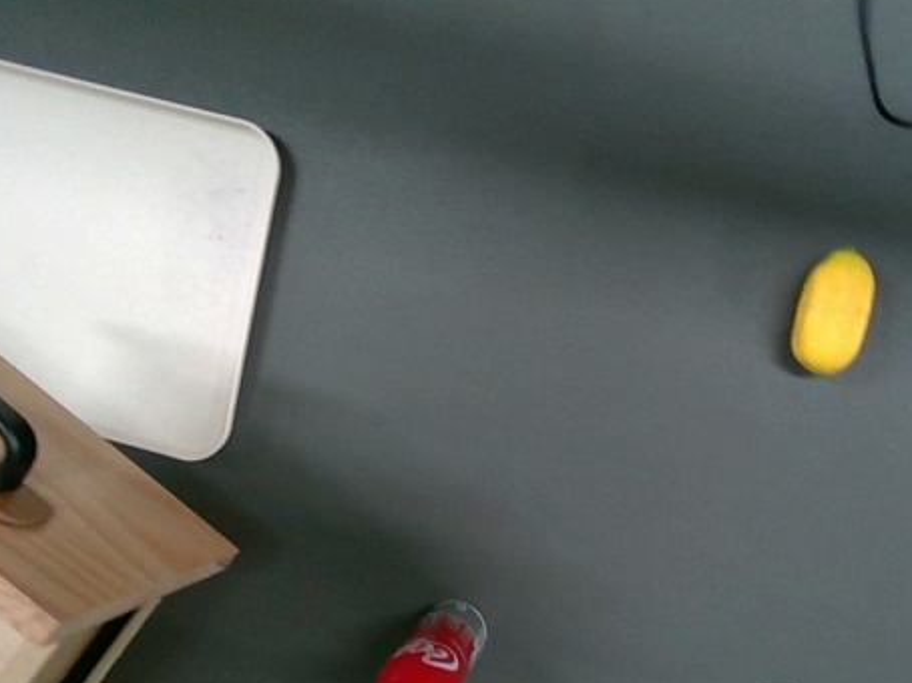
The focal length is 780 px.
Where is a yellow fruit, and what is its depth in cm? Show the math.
Location: (836, 300)
Edge pixels: (819, 374), (847, 249)
Apparent span = √((847 − 819)² + (374 − 249)²) = 128 px
Actual span ≈ 8.9 cm
Depth = focal length × actual span / apparent span = 780 × 8.9 / 128 = 54.2 cm
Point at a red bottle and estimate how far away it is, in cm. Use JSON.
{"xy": [422, 677], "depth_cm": 50.3}
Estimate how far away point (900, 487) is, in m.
0.59
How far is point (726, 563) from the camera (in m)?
0.61
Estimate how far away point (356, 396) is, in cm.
61.1
